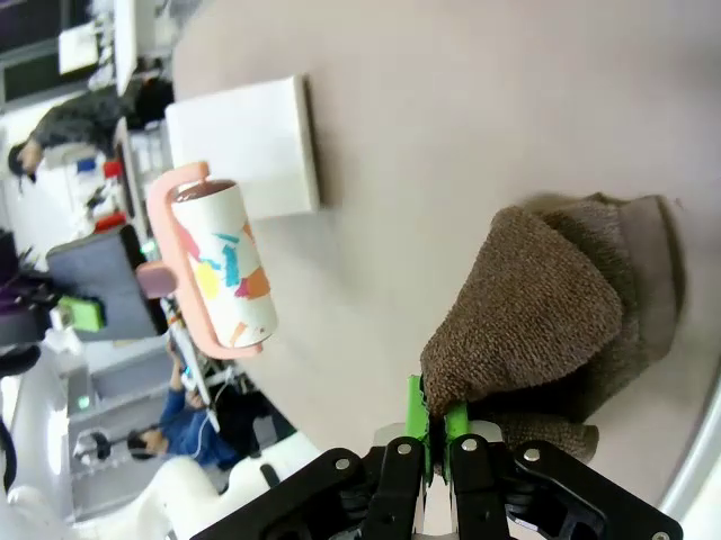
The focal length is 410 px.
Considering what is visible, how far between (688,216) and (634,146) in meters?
0.03

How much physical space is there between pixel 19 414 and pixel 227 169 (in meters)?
4.14

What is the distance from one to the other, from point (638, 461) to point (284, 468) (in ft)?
2.10

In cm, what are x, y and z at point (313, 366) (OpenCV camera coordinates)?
(-4.3, 9.1, 43.7)

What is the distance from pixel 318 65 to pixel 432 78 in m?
0.11

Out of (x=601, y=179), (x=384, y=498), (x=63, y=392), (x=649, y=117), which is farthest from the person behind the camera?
(x=63, y=392)

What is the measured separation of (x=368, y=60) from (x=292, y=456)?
26.31 inches

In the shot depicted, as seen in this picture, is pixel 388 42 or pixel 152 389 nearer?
pixel 388 42

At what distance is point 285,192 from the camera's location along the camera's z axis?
0.979 ft

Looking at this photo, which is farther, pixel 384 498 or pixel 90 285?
pixel 90 285

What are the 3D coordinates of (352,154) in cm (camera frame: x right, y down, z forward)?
(-0.1, -8.6, 26.9)

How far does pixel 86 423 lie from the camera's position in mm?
4132

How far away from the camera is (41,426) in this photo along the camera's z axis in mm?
3197

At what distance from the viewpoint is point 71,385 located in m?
4.69

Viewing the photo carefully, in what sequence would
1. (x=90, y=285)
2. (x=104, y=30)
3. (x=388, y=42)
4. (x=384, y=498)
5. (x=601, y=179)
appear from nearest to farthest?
(x=384, y=498), (x=601, y=179), (x=388, y=42), (x=90, y=285), (x=104, y=30)

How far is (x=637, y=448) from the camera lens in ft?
0.49

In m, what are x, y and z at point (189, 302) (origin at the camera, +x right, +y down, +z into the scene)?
(-0.104, 0.013, 0.247)

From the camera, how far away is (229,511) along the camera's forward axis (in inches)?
23.41

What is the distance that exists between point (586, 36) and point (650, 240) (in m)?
0.08

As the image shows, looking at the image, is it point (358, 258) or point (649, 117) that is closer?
point (649, 117)

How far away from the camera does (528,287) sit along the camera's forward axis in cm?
11.9

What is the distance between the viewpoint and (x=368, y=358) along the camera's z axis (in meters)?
0.33

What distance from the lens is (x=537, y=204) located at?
167 millimetres
